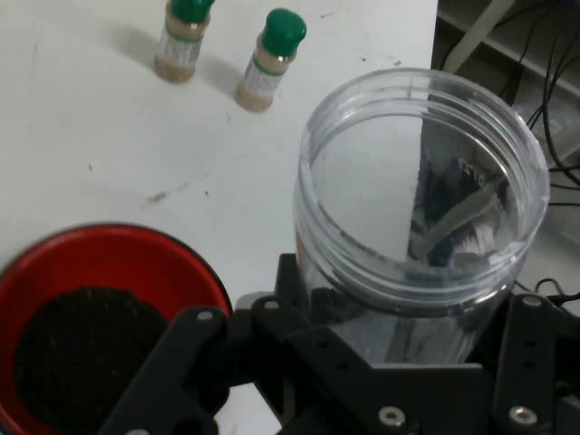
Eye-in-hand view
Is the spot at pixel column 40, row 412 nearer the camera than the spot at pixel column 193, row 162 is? Yes
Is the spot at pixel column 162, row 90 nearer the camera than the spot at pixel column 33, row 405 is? No
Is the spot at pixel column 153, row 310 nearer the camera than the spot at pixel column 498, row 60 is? Yes
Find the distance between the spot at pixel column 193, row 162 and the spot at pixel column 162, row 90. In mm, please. 81
